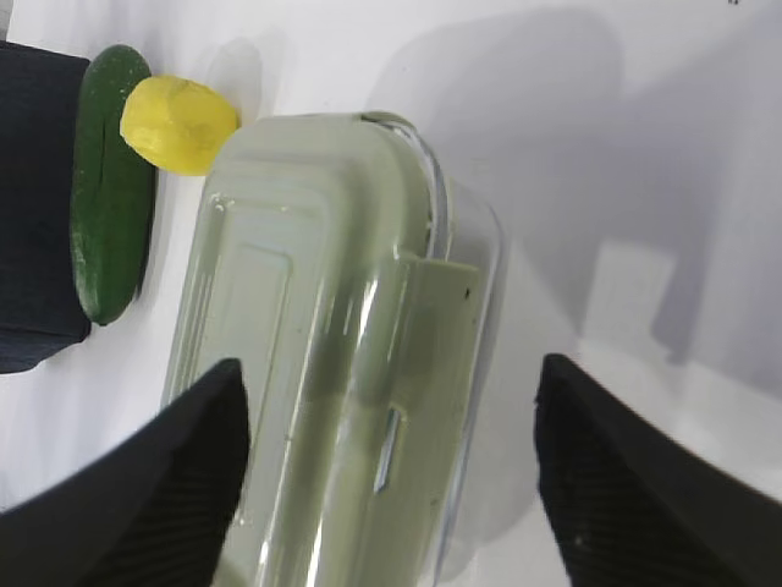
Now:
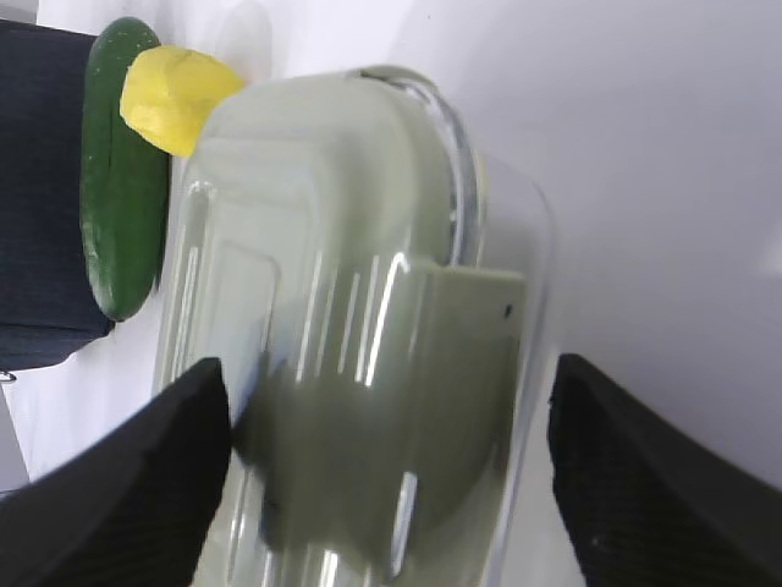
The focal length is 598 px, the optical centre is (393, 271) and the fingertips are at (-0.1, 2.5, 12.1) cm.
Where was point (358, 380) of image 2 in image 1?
[357, 342]
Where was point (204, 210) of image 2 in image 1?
[222, 218]
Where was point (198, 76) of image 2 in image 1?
[196, 104]
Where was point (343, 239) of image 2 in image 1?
[348, 241]
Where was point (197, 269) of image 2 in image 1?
[213, 267]
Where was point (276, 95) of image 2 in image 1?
[291, 129]
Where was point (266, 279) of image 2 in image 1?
[281, 272]
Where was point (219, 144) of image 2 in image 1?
[238, 165]
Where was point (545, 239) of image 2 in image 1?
[496, 245]
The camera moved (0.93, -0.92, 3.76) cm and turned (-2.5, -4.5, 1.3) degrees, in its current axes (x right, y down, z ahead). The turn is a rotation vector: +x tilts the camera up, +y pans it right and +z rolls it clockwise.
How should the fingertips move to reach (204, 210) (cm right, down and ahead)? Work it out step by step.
Same point in image 1: (222, 218)
Lens distortion: small
With the camera's turn undone = (222, 218) rotated by (2.5, 4.5, -1.3) degrees = (270, 196)
Disparity in x = 270 - 204 = 66 px
Pixels from centre = 270 - 393 = -123 px
Depth = (focal length × move right - pixels from centre × move ahead) / disparity = (598 × 0.93 - (-123) × 3.76) / 66 = (556.14 - (-462.48)) / 66 = 1018.62 / 66 = 15.4 cm
Right of the camera = (x - centre x) × depth / focal length = (204 - 393) × 15.4 / 598 = -4.9 cm
Down from the camera = (y - centre y) × depth / focal length = (210 - 271) × 15.4 / 598 = -1.6 cm
From the fingertips = (right, down, depth) - fingertips = (-4.9, -1.6, 15.4) - (-0.1, 2.5, 12.1) = (-4.8, -4.1, 3.3) cm
If I closed now, would that point be between the fingertips? no
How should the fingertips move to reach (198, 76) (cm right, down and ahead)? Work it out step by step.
Same point in image 1: (196, 104)
Lens distortion: small
With the camera's turn undone = (196, 104) rotated by (2.5, 4.5, -1.3) degrees = (241, 84)
Disparity in x = 241 - 198 = 43 px
Pixels from centre = 241 - 393 = -152 px
Depth = (focal length × move right - pixels from centre × move ahead) / disparity = (598 × 0.93 - (-152) × 3.76) / 43 = (556.14 - (-571.52)) / 43 = 1127.66 / 43 = 26.2 cm
Right of the camera = (x - centre x) × depth / focal length = (198 - 393) × 26.2 / 598 = -8.5 cm
Down from the camera = (y - centre y) × depth / focal length = (76 - 271) × 26.2 / 598 = -8.5 cm
From the fingertips = (right, down, depth) - fingertips = (-8.5, -8.5, 26.2) - (-0.1, 2.5, 12.1) = (-8.4, -11.0, 14.1) cm
If I closed now, would that point be between the fingertips? no
